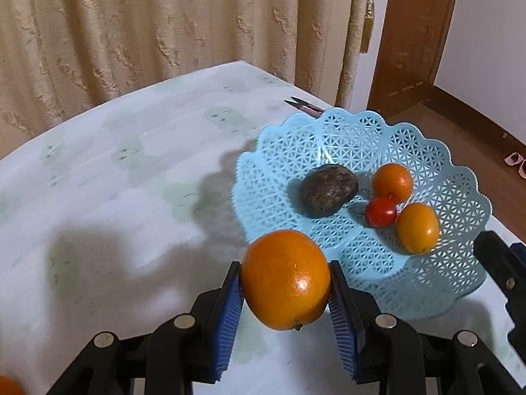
Question: To touch the orange seen at 283,269, would the camera have to travel farther than the small red tomato seen at 381,212 is from it?
Answer: No

Question: Which side edge of the image, left or right, would the pale blue lattice basket seen at 419,286 reach first if pushed sideways along the shortest route out?
Answer: Right

Question: When the pale blue lattice basket seen at 419,286 is dragged toward the photo's centre, which side of it leads, right or left?
Answer: Left

Question: If the picture were mirrored horizontally, on which side of the small red tomato seen at 381,212 would the orange seen at 283,269 show up, left or right?
Answer: Right

